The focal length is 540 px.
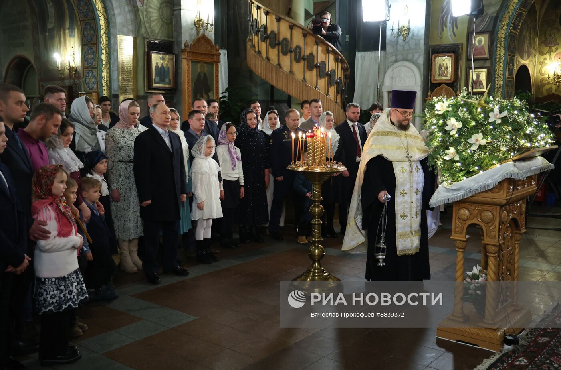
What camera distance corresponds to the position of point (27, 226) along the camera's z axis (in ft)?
11.6

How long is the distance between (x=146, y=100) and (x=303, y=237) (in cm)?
481

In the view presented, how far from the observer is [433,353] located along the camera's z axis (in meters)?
3.66

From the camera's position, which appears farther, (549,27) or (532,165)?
(549,27)

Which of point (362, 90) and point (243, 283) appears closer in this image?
point (243, 283)

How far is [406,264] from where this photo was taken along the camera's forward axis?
15.6ft

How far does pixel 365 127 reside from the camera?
8273 millimetres

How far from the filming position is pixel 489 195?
12.2 feet

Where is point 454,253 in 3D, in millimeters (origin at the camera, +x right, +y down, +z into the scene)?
(2117, 826, 6578)

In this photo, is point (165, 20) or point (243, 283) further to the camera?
point (165, 20)

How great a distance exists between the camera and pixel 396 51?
13.0 m

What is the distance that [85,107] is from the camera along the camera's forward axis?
527 cm

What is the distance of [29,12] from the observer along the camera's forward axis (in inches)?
488

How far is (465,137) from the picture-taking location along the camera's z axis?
3873 mm

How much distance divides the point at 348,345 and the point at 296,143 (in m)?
3.68

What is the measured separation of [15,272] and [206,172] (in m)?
2.75

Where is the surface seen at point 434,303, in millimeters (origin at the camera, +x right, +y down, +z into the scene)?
(1352, 1033, 4734)

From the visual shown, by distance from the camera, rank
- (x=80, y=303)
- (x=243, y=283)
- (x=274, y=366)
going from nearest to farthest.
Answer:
(x=274, y=366) < (x=80, y=303) < (x=243, y=283)

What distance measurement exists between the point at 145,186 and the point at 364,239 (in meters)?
2.13

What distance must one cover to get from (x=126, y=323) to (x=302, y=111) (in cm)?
523

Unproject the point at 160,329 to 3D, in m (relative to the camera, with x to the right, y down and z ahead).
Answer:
(-0.91, 1.09, 4.09)

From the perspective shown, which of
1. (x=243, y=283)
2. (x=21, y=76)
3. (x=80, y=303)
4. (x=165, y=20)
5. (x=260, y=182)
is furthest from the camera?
(x=21, y=76)

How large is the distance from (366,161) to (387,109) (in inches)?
20.7
